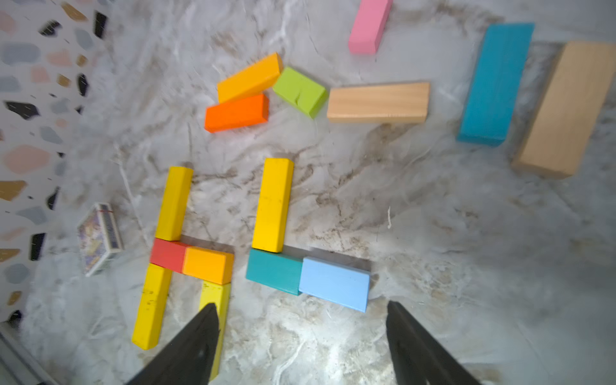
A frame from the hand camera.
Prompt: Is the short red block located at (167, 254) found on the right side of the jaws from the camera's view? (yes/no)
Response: no

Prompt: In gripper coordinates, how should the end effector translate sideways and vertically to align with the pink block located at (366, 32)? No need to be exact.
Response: In the gripper's own frame, pointing the fingers straight at the pink block located at (366, 32) calls for a shift of 6 cm to the right and 12 cm up.

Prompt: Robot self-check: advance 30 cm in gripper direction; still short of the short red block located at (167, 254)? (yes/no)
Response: no

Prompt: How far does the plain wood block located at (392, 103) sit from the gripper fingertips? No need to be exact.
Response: Around 18 cm to the plain wood block located at (392, 103).

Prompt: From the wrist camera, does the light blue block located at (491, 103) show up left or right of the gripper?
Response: Right, as far as I can tell.

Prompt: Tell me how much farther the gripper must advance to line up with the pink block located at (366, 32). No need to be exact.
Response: Estimated 20 cm.

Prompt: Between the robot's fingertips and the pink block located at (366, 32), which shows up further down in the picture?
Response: The robot's fingertips are further down in the picture.

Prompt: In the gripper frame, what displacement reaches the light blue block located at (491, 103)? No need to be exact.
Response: In the end effector's own frame, reaching the light blue block located at (491, 103) takes a move of 14 cm to the right, 7 cm up and 12 cm forward.

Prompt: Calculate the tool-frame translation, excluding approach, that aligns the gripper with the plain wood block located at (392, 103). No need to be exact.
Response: Aligning the claw with the plain wood block located at (392, 103) in the end effector's frame takes 8 cm to the right and 7 cm up.

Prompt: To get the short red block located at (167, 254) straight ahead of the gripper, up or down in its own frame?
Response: For pointing at the short red block located at (167, 254), the required vertical shift in the gripper frame is down.

